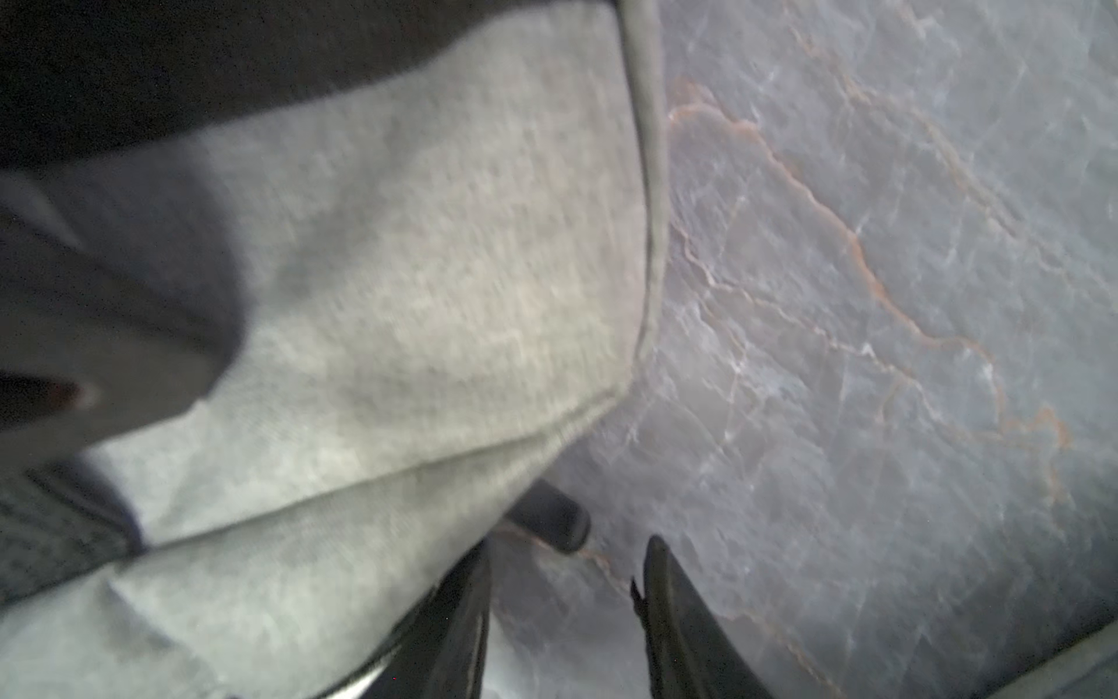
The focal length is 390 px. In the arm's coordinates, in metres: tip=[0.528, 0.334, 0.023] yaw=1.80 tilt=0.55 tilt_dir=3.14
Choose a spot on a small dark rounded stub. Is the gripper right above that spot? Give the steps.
Small dark rounded stub: pixel (548, 514)
Going straight down, the gripper lands at: (556, 560)
Offset right in the picture ≈ -0.002 m
Offset up in the picture ≈ 0.011 m
Picture right, in the arm's axes = (cos(yaw), sin(yaw)) = (cos(1.80), sin(1.80)) = (-0.227, 0.974)
Picture up, in the arm's axes = (-sin(yaw), cos(yaw)) = (-0.974, -0.227)
Move = offset right × picture right + offset up × picture up = -0.002 × (-0.227, 0.974) + 0.011 × (-0.974, -0.227) = (-0.010, -0.004) m
New position = tip + move = (0.528, 0.334) + (-0.010, -0.004) = (0.518, 0.330) m
Length of the move = √((-0.010)² + (-0.004)²) = 0.011 m
Lined up (within 0.02 m)? 0.011 < 0.02, so yes
